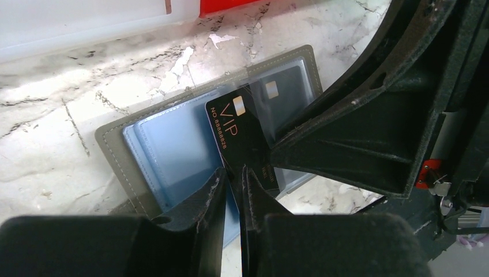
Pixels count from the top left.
Straight-line range from the fingertips to the black credit card: 2 cm.
The distance from the camera to the dark grey bifold card holder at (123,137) is 14 cm.
The side of the gripper that the dark grey bifold card holder is on is the left.
